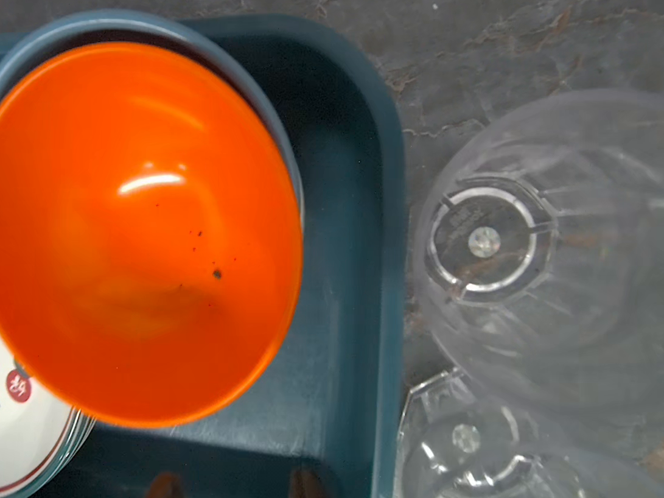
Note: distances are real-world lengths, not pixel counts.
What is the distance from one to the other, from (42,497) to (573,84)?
354mm

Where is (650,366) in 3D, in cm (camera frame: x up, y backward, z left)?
(-5.0, -22.3, -13.7)

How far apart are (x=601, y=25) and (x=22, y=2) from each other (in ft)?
0.991

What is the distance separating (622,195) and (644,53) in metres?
0.056

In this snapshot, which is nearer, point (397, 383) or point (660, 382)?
point (397, 383)

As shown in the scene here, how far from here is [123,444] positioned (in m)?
0.229

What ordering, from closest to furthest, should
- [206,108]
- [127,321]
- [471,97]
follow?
[206,108]
[127,321]
[471,97]

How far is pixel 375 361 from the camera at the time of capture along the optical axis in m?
0.156

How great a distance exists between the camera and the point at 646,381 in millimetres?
223

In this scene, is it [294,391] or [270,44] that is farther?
[294,391]

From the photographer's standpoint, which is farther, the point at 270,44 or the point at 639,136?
the point at 639,136

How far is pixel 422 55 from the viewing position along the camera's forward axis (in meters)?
0.214

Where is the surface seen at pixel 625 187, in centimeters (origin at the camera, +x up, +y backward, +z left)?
(2.5, -21.7, -12.3)

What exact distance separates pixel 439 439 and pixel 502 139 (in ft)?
0.464

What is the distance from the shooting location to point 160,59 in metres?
0.107

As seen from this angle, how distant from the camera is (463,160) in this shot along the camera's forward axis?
217 millimetres

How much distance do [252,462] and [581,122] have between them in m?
0.225

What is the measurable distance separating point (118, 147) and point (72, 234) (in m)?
0.037

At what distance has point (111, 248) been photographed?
0.141 meters

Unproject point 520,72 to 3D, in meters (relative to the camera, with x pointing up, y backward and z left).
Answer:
(0.075, -0.214, -0.081)

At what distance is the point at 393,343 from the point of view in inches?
5.93

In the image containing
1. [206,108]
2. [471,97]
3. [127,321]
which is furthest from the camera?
[471,97]

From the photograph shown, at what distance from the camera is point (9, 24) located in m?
0.215
